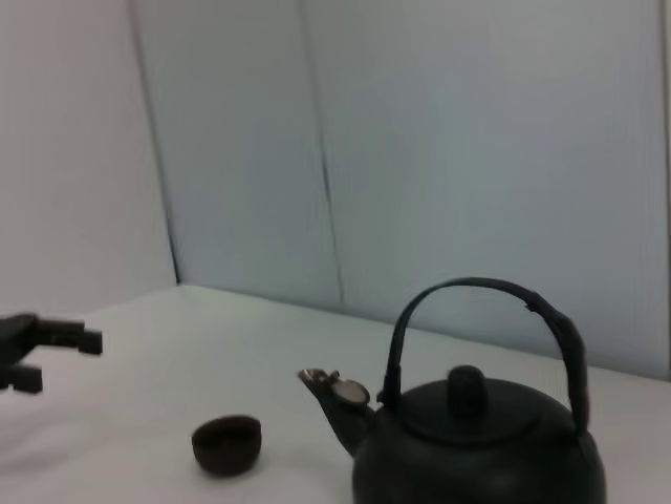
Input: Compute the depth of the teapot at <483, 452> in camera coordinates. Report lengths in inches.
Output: 12.4 in
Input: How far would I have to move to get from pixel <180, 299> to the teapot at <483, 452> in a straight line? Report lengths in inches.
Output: 30.1 in
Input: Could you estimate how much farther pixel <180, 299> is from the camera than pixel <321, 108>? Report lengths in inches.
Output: 9.1 in
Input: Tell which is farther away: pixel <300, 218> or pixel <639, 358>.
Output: pixel <300, 218>
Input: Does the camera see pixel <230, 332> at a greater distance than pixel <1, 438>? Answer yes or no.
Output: yes
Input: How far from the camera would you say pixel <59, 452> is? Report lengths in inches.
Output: 21.3 in
